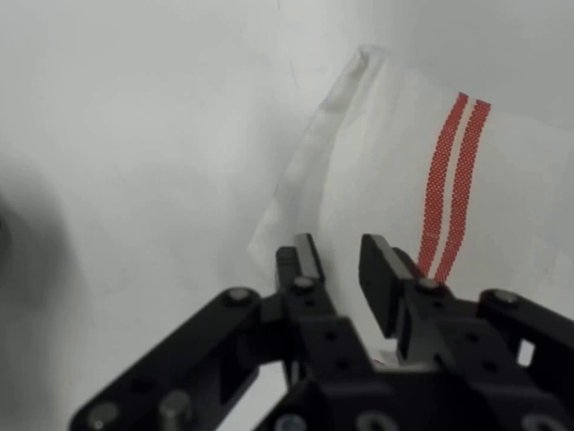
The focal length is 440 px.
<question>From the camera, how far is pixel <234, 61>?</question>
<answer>around 12.4 inches</answer>
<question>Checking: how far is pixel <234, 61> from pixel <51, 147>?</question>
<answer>around 6.7 inches</answer>
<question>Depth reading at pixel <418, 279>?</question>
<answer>around 5.4 inches</answer>
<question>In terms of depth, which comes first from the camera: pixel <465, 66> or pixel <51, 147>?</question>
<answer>pixel <465, 66></answer>
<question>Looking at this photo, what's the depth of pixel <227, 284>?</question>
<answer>around 13.9 inches</answer>
